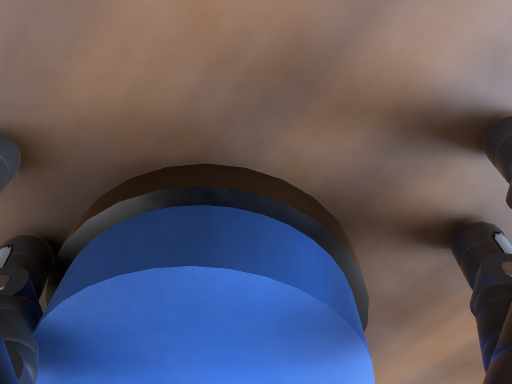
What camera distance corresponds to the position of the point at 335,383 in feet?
0.378

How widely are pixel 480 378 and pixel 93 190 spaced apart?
17.9 centimetres

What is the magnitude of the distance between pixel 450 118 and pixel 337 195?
40 mm

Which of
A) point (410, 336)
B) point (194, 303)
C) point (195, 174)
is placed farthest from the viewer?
point (410, 336)

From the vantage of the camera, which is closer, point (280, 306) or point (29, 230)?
point (280, 306)

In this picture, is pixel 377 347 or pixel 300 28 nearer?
pixel 300 28

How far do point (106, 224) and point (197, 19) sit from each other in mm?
63

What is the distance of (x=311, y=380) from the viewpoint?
114 mm

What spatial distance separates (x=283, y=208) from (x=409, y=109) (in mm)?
46

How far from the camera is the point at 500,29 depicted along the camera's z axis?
0.112m

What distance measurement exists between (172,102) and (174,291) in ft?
0.176

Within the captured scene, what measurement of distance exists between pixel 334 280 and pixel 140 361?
5.6 centimetres

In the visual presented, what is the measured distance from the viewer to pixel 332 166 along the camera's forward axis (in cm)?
13.3

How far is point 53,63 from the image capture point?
0.116 metres

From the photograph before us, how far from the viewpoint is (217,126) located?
4.95 inches

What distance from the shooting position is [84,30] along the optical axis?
0.366ft

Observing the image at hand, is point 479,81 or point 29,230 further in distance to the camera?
point 29,230

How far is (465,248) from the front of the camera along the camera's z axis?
0.134 meters

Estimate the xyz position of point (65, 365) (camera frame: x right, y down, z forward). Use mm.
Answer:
(-49, 45, 110)

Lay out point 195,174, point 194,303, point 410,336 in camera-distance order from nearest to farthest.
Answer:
point 194,303 < point 195,174 < point 410,336

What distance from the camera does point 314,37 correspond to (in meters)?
0.113

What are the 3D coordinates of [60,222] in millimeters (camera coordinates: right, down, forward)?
(-65, 10, 143)

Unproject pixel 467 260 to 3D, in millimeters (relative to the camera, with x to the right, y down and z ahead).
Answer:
(65, 21, 131)
